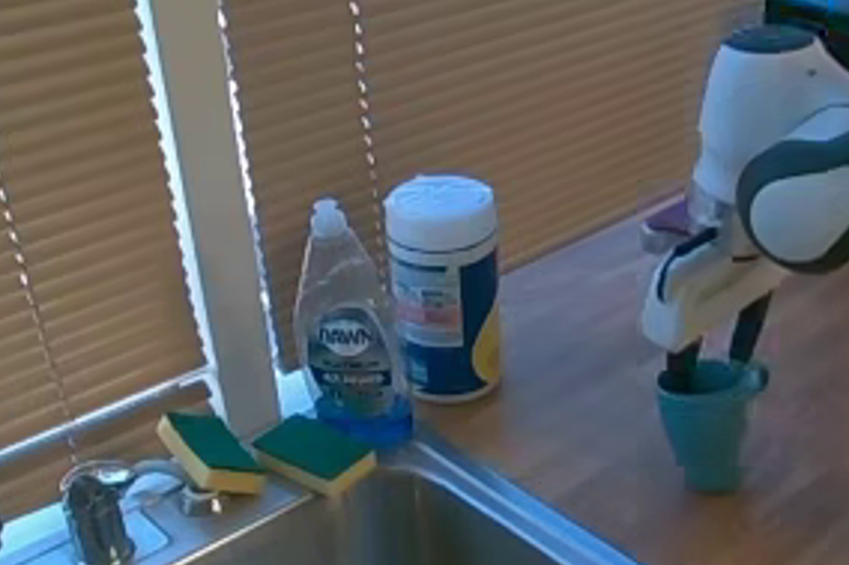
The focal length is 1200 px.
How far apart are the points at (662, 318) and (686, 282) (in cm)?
3.9
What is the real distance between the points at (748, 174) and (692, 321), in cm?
17.6
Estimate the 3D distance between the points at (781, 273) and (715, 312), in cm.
9.8
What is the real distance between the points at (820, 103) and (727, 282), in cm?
17.9
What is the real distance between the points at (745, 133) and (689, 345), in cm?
19.9
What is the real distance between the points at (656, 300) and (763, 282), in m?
0.131
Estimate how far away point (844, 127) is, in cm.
85.4
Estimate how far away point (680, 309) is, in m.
0.969
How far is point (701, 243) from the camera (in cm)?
97.0
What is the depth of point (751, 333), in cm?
111.0
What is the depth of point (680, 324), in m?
0.979
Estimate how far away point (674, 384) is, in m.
1.076
